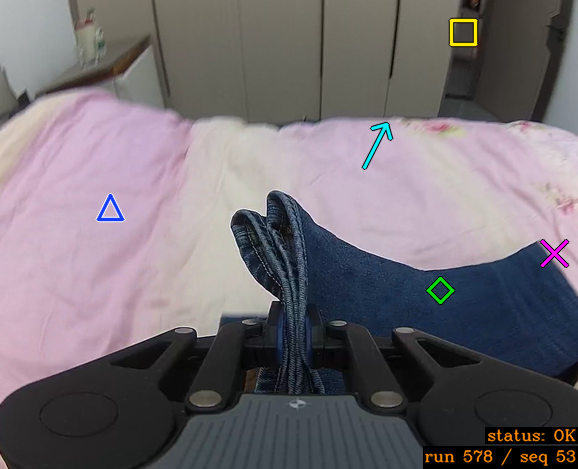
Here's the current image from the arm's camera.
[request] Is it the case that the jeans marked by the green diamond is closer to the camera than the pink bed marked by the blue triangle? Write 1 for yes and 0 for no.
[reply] 1
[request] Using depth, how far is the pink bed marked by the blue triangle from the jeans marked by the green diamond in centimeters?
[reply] 47.1 centimetres
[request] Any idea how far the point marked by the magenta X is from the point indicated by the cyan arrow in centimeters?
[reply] 43.2 centimetres
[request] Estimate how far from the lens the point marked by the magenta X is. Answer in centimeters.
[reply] 38.5 centimetres
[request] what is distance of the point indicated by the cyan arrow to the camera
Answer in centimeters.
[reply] 61.5 centimetres
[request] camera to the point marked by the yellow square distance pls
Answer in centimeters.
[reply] 305.0 centimetres
